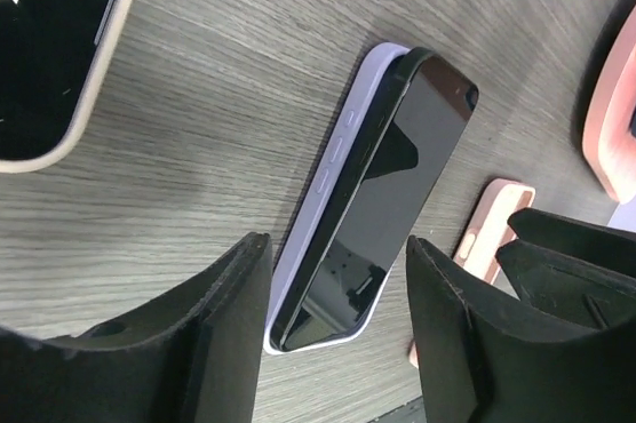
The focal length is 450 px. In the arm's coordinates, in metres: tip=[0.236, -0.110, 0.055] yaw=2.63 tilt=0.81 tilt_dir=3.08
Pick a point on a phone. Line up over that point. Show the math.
Phone: at (413, 126)
Spot straight below the gripper: (260, 189)
Error right in the image: about 0.066 m
Error up in the image: about 0.013 m
Image right, in the arm's axes = (cos(yaw), sin(yaw)) = (cos(2.63), sin(2.63)) = (-0.872, 0.490)
Image up, in the arm's axes = (-sin(yaw), cos(yaw)) = (-0.490, -0.872)
Move = error right * image right + error up * image up = 0.066 * (-0.872, 0.490) + 0.013 * (-0.490, -0.872) = (-0.064, 0.021) m
Goal = tip + move = (0.236, -0.110) + (-0.064, 0.021) = (0.172, -0.089) m
Distance to move = sqrt((-0.064)^2 + 0.021^2) = 0.067 m
Lined up before moving (within 0.02 m)? 0.067 >= 0.02, so no
